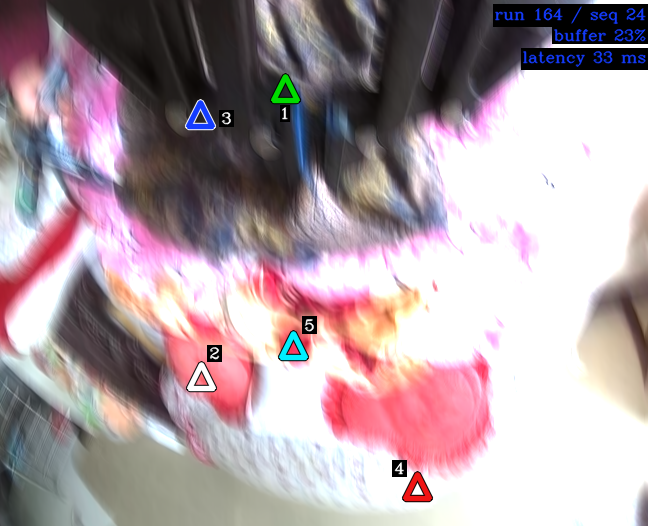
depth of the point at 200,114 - 70 millimeters
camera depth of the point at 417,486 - 567 millimeters
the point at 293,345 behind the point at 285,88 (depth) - 337 millimeters
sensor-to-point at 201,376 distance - 851 millimeters
